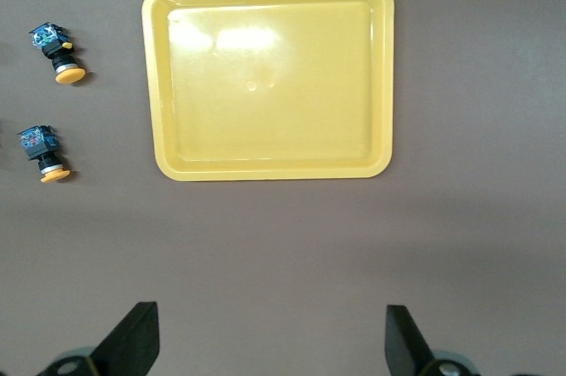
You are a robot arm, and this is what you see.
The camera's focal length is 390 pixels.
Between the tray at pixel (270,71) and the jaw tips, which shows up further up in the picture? the tray at pixel (270,71)
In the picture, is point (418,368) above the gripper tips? no
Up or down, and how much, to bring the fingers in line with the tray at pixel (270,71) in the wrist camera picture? 15.7 centimeters up
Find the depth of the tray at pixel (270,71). 54.8 centimeters
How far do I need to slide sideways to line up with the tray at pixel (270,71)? 2.8 centimeters to the left
